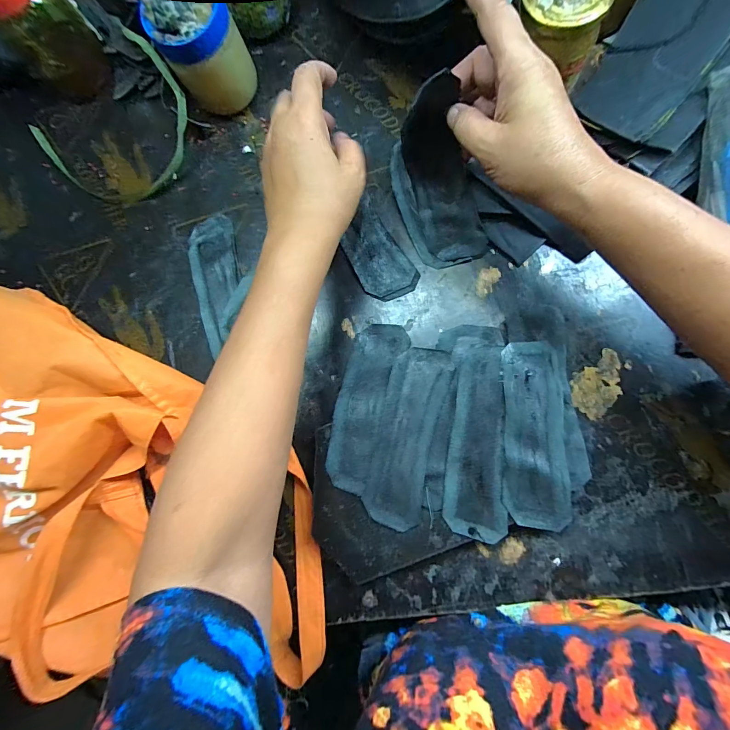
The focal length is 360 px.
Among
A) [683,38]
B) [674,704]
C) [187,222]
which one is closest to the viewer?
[674,704]

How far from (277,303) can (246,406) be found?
0.232 ft

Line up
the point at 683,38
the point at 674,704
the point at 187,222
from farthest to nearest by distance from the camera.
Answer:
the point at 187,222
the point at 683,38
the point at 674,704

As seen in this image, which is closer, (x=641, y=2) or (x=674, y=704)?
(x=674, y=704)

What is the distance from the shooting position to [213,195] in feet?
1.279

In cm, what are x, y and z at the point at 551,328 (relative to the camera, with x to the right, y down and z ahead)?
(16.4, -3.2, 31.2)

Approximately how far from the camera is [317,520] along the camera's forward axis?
0.304m

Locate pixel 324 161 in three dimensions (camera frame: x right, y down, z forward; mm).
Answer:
(-28, -142, 249)

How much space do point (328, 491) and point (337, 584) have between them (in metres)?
0.088

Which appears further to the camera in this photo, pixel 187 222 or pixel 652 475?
pixel 187 222

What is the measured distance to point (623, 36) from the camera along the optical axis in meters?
0.308

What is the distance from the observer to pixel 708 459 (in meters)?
0.285

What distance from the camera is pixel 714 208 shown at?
277mm

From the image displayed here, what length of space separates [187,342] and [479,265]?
30.6 centimetres

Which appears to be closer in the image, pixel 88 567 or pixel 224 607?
pixel 224 607

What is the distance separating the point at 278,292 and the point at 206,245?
196 mm

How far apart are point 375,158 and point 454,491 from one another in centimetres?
33.1

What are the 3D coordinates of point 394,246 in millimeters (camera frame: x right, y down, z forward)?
(29, -116, 349)

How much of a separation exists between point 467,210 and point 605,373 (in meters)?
0.187

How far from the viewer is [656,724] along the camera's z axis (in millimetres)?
159

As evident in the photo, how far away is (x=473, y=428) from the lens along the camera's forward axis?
0.287 m

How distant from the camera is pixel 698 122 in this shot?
10.61 inches

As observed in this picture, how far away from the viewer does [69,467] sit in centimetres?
28.5
